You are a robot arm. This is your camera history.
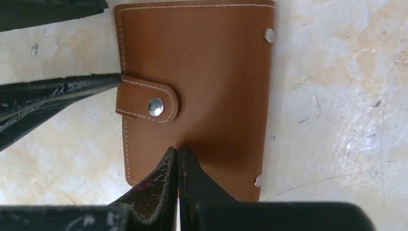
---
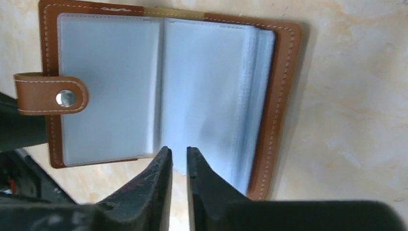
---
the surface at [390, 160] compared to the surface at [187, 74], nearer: surface at [390, 160]
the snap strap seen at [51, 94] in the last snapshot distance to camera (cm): 14.7
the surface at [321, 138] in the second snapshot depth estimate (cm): 14.2
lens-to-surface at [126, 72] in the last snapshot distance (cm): 16.5
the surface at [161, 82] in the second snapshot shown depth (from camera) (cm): 17.6
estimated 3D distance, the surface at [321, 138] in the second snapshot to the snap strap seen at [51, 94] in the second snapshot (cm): 14.2
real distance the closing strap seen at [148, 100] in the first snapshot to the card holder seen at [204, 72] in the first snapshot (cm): 3.6
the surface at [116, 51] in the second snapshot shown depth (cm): 15.9
